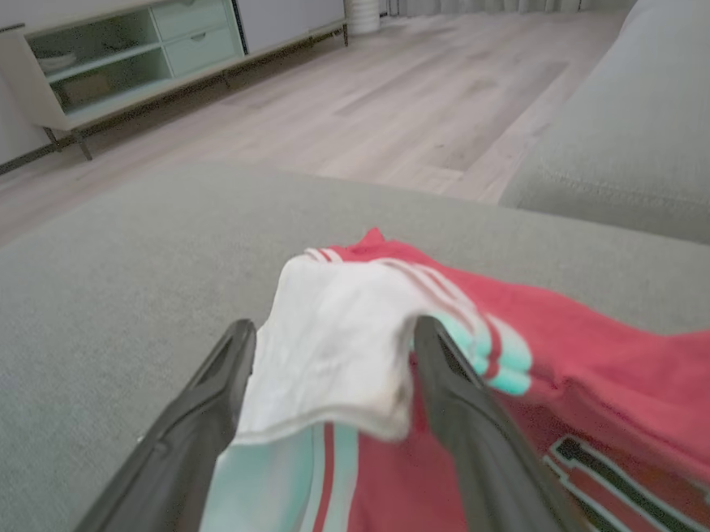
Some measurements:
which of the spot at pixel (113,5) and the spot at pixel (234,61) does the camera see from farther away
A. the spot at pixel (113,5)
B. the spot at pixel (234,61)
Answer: B
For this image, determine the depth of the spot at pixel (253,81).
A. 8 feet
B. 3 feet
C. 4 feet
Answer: A
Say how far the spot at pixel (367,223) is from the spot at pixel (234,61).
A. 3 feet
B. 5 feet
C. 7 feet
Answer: C
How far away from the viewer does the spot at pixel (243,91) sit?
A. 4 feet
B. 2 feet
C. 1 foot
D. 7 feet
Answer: D
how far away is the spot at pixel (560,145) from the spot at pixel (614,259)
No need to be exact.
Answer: 1 foot.
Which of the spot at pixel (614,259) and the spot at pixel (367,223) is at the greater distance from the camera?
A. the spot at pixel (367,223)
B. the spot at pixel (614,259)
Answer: A
